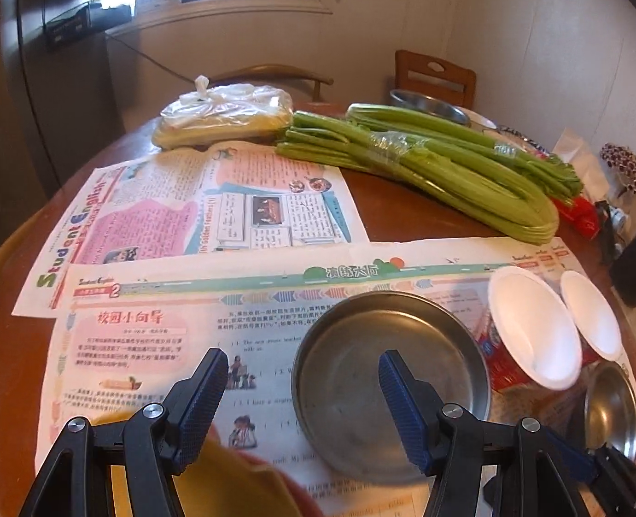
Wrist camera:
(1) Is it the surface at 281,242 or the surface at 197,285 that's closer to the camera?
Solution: That's the surface at 197,285.
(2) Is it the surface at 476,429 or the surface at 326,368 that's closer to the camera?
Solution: That's the surface at 476,429.
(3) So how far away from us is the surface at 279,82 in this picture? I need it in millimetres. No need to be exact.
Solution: I'd estimate 1022 mm.
